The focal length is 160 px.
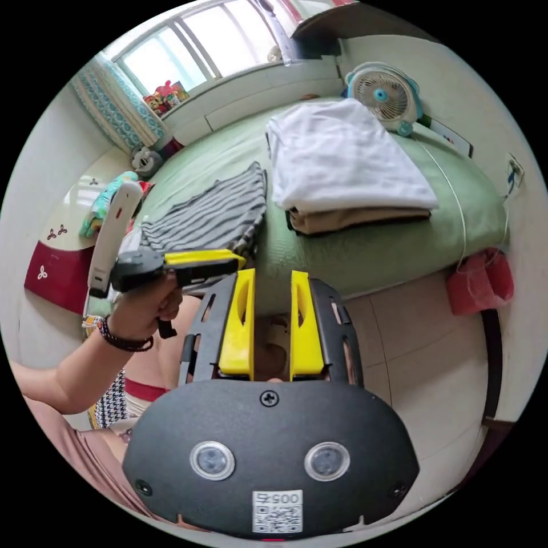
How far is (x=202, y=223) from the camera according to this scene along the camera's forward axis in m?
0.461

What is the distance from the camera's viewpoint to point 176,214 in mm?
565

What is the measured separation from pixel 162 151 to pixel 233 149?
145.9cm

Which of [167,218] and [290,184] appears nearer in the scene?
[290,184]

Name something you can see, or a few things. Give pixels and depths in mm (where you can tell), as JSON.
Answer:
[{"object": "small fan", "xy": [382, 94]}, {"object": "red bag", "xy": [482, 282]}, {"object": "t-shirt", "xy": [217, 214], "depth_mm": 445}]

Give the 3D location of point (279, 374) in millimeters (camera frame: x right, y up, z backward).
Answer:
(17, -493, -711)

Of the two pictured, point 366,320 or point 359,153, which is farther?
point 366,320

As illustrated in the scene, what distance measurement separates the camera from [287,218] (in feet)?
1.051

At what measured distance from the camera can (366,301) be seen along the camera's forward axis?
2.430 feet

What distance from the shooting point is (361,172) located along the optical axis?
8.61 inches

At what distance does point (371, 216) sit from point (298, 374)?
0.939 ft

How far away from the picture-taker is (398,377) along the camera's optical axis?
1.786 feet

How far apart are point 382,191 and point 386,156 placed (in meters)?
0.133

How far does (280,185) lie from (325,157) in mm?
99

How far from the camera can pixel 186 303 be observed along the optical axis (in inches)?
12.89

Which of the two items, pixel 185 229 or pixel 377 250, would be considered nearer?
pixel 377 250

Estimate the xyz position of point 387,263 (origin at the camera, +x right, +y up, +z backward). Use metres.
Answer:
(0.250, 0.028, -0.304)

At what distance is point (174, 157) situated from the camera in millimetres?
1222
